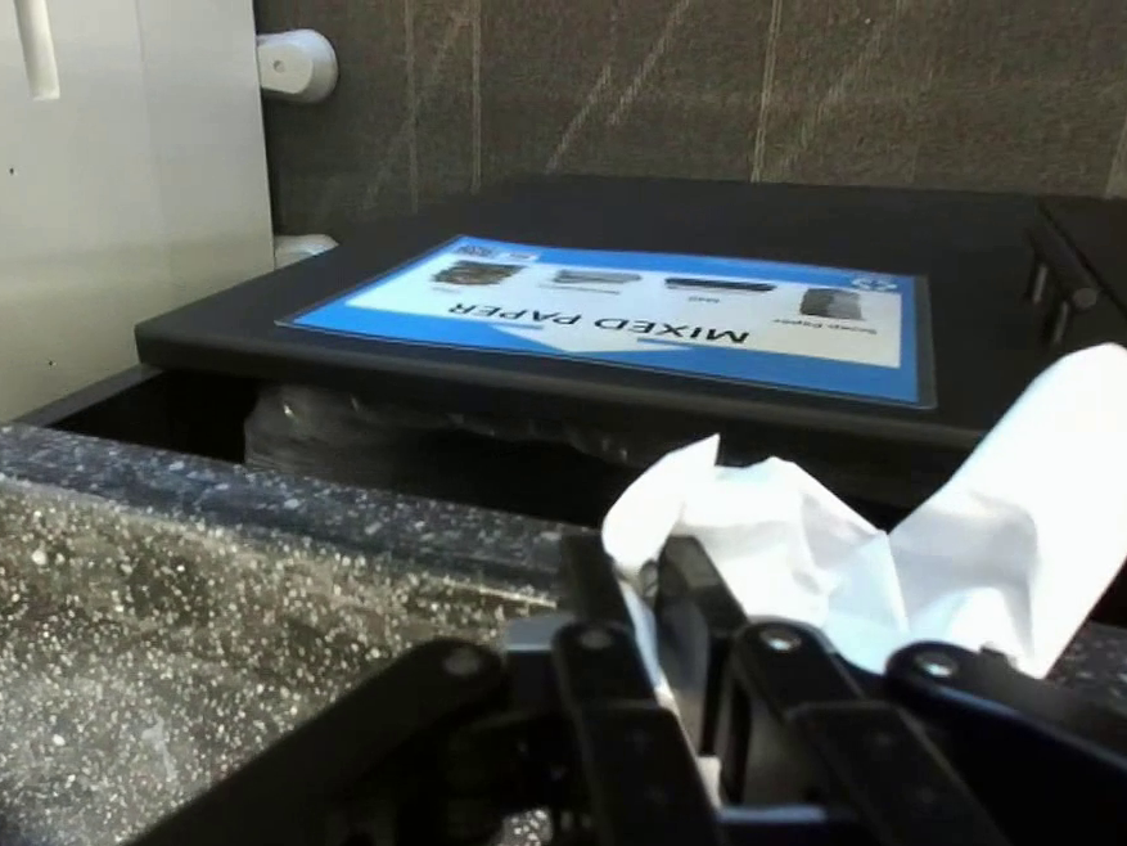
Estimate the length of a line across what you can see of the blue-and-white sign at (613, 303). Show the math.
Physical size ≈ 28.1 cm
Endpoints: (386, 276), (925, 342)
Size in the image = √((925 − 386)² + (342 − 276)²) = 543 px
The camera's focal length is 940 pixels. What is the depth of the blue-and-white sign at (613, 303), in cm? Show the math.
Depth = focal length × physical size / size in the image = 940 × 28.1 / 543 = 48.6 cm
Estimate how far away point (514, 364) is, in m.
0.405
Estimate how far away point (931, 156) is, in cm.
88.9
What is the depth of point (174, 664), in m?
0.276
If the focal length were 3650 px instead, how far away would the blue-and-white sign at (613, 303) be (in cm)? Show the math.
Depth = focal length × physical size / size in the image = 3650 × 28.1 / 543 = 188.9 cm
